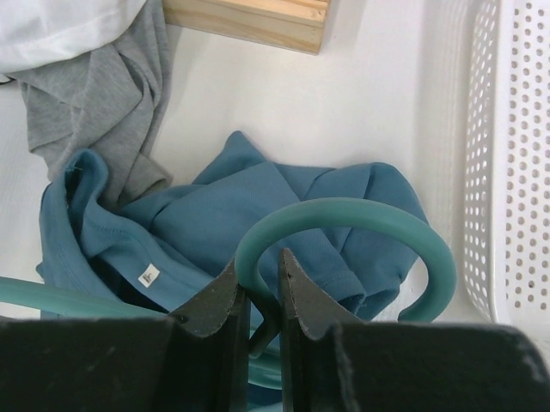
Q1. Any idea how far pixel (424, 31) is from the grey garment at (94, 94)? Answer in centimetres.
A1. 28.7

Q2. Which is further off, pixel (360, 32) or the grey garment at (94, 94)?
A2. pixel (360, 32)

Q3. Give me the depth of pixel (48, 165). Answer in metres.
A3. 0.307

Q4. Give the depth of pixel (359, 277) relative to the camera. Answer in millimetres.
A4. 257

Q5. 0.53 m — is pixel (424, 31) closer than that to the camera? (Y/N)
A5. Y

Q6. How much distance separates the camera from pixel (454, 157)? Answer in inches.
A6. 11.7

